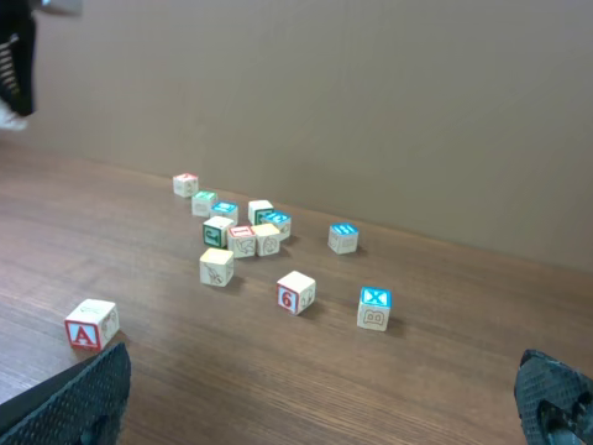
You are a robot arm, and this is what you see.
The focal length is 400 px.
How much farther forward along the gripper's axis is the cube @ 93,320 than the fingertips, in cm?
In the gripper's forward direction, the gap from the tips to the cube @ 93,320 measures 19.6 centimeters.
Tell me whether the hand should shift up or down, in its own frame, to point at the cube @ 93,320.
In the gripper's own frame, pointing straight at the cube @ 93,320 requires the gripper to move down.
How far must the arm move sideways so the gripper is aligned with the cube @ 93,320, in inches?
Compared with the fingertips, the cube @ 93,320 sits off to the side by 7.7 inches to the left.
